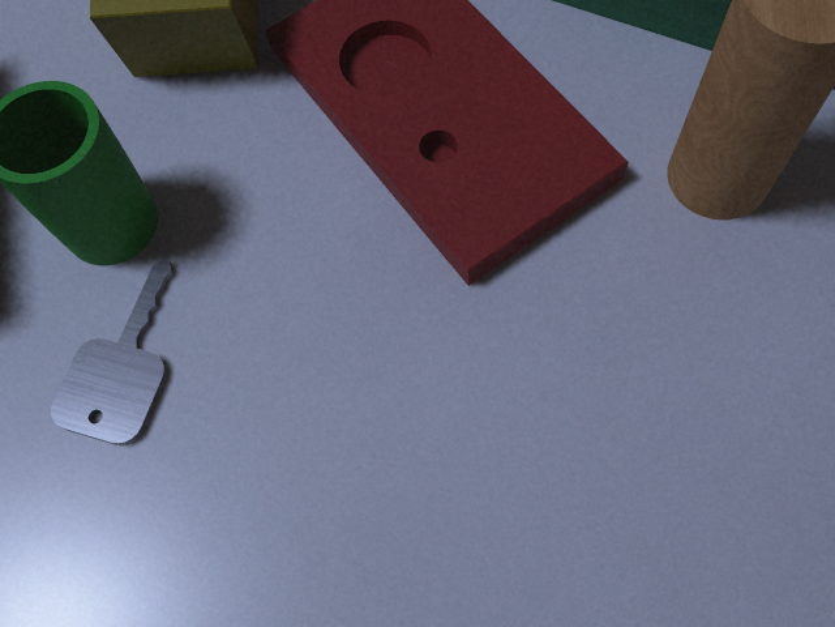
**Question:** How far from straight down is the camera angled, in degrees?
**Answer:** 23

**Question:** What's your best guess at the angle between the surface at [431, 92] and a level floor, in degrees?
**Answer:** 0

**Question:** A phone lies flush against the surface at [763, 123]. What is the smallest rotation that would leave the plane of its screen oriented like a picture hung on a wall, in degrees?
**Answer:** 0

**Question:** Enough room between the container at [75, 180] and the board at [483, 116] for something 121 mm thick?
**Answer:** no

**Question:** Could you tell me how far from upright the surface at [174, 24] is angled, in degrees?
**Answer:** 11

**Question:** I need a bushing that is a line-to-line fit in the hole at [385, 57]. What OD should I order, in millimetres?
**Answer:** 29

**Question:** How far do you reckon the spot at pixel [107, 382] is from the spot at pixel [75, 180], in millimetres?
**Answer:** 57

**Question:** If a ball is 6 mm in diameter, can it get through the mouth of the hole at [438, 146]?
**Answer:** yes

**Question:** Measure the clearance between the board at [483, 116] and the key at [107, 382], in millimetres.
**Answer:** 66

